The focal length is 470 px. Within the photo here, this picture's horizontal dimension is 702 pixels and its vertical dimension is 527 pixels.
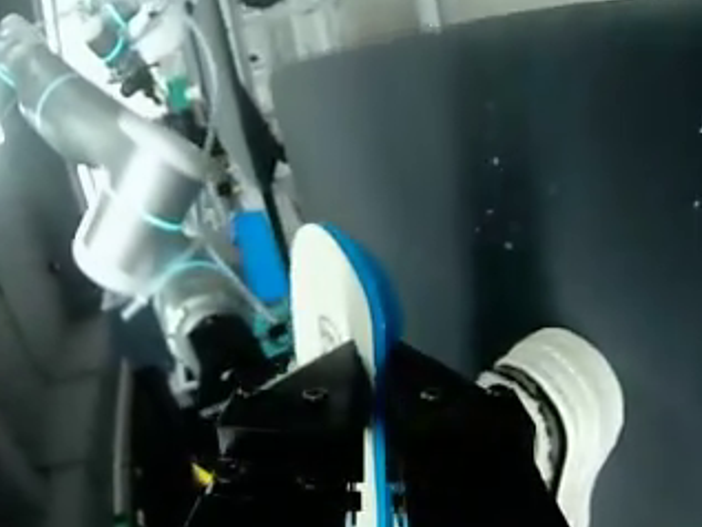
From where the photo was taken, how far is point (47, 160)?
167.95 inches

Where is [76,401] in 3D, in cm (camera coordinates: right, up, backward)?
(-267.4, -147.1, -390.9)

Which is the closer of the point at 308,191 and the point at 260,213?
the point at 308,191

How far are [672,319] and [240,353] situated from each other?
13.08 inches

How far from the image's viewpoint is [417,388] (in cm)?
9.7

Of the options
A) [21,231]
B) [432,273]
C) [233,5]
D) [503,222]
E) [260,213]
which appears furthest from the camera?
[21,231]

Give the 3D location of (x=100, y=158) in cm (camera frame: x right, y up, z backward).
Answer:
(-26.0, 9.8, -42.5)

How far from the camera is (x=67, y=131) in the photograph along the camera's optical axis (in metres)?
0.430

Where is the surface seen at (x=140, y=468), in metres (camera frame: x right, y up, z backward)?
(-1.983, -2.027, -3.852)

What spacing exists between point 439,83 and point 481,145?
0.160ft

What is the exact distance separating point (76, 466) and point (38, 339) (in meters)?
1.288

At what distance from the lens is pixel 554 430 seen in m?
0.198

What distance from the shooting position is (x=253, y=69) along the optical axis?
1.218m

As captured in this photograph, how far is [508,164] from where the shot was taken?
22.9cm

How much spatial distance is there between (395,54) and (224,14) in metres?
1.046

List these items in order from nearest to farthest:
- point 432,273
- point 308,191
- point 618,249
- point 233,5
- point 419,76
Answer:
point 618,249 → point 419,76 → point 432,273 → point 308,191 → point 233,5

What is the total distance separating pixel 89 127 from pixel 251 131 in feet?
2.941

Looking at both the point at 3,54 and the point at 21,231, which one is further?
the point at 21,231

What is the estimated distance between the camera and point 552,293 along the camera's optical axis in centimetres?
23.3

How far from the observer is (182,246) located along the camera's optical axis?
494 mm

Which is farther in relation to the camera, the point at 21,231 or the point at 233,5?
the point at 21,231

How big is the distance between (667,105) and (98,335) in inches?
224.27

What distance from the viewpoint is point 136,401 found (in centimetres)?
463.2
